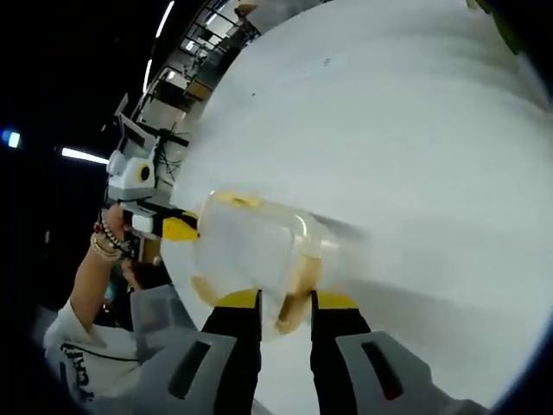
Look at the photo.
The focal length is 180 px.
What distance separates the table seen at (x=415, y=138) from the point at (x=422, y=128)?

1.6cm

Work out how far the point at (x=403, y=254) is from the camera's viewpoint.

13.2cm

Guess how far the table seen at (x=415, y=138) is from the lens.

14.0cm

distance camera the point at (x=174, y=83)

414.6cm

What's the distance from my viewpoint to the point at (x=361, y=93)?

19.2cm

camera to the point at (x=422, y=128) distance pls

13.5cm

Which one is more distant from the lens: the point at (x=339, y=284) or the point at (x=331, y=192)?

The point at (x=331, y=192)

